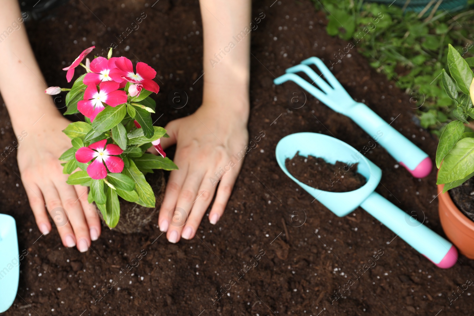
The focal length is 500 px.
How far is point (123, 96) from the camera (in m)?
0.433
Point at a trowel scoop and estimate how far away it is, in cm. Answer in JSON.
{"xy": [363, 194], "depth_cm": 57.9}
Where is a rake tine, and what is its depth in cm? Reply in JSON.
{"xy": [303, 86], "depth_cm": 66.8}
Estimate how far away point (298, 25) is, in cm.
75.0
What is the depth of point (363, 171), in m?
0.611
